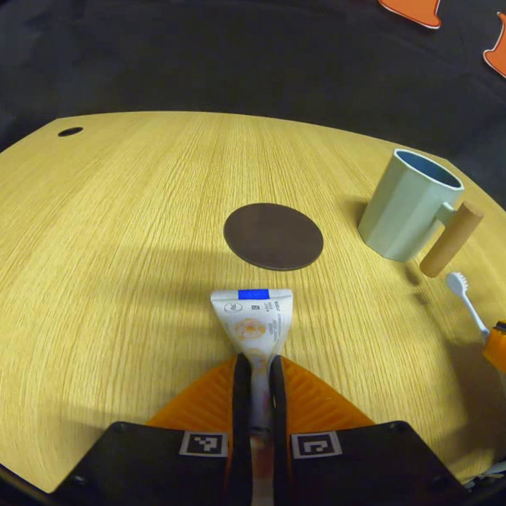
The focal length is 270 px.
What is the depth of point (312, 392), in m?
0.096
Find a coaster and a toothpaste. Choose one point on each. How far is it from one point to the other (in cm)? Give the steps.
Coaster: at (273, 236), depth ≈ 23.1 cm
Toothpaste: at (253, 323), depth ≈ 13.3 cm
Gap in the image plane ≈ 5.8 cm
Depth gap = 23.1 − 13.3 = 9.8 cm
Straight-line distance = √(gap in the image plane² + depth gap²) = √(5.8² + 9.8²) = 11.4 cm
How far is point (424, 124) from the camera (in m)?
0.498
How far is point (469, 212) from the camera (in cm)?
15.1
